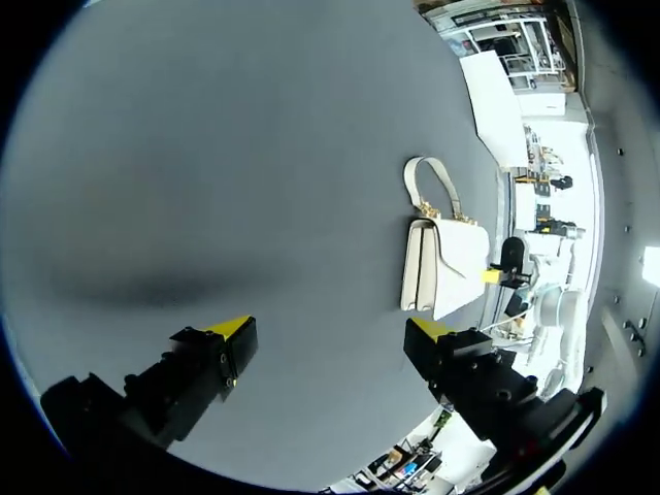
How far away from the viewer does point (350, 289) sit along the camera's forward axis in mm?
243

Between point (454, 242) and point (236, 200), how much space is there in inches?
10.98

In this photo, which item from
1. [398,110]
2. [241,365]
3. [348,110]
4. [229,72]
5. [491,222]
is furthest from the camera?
[491,222]

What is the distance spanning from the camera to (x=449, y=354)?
0.215ft

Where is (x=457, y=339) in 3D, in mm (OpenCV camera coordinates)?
(52, 38, 72)

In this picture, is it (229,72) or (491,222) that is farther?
(491,222)

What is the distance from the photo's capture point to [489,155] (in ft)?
1.845

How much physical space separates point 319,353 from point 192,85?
300mm

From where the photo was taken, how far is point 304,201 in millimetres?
197

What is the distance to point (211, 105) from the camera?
0.134 meters

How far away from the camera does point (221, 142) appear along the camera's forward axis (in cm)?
14.6

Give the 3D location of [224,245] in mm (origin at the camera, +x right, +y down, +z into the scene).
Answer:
(-84, 0, 161)

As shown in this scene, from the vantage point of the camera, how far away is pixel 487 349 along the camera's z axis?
0.206 feet

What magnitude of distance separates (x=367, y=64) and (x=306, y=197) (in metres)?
0.217

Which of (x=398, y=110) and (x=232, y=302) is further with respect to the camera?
(x=398, y=110)

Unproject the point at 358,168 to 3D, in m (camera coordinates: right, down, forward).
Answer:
(0.032, -0.085, 0.229)

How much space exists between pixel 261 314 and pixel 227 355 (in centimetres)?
11.4

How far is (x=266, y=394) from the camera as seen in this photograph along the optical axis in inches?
7.69

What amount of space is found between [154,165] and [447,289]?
0.355 m

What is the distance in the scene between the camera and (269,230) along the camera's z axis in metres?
0.182

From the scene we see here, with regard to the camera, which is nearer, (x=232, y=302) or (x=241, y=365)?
(x=241, y=365)

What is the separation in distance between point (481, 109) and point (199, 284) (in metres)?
0.761

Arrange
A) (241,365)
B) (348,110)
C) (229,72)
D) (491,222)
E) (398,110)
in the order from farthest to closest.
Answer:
1. (491,222)
2. (398,110)
3. (348,110)
4. (229,72)
5. (241,365)
